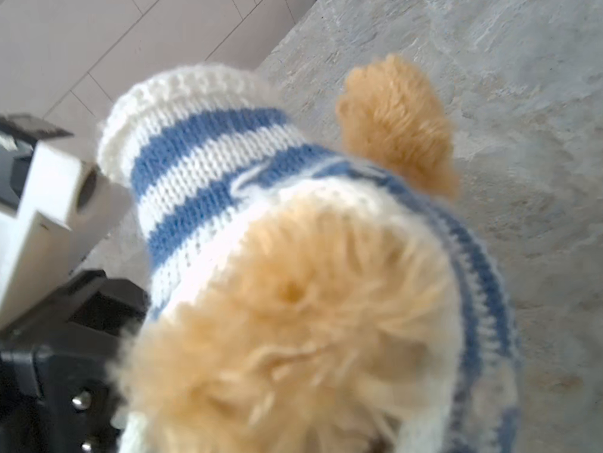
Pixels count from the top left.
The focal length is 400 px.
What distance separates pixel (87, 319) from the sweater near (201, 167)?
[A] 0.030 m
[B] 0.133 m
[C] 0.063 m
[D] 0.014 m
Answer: B
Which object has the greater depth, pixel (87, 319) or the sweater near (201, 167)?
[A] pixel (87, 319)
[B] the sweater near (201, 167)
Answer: A
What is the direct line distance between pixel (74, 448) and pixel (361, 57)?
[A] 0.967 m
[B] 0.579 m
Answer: B
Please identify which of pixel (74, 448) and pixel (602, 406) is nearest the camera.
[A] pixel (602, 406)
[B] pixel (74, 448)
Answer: B
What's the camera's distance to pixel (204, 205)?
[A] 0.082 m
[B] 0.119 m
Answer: A
